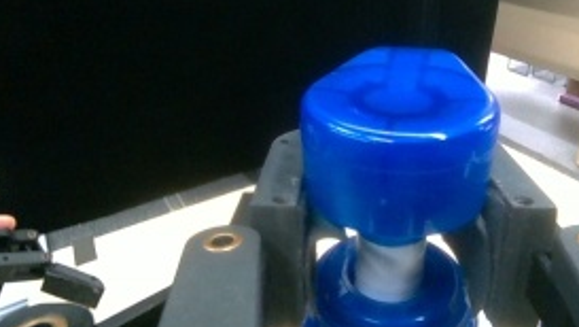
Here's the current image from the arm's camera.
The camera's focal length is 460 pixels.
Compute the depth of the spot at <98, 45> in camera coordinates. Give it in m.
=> 1.174 m
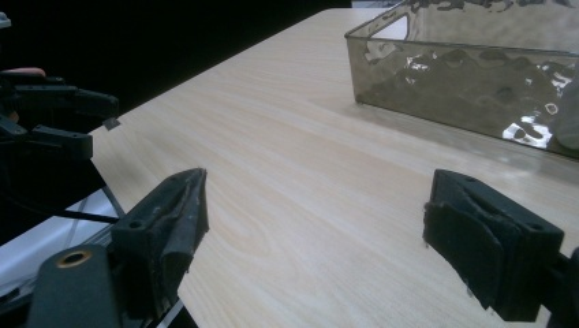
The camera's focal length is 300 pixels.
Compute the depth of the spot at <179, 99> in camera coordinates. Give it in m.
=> 0.482 m
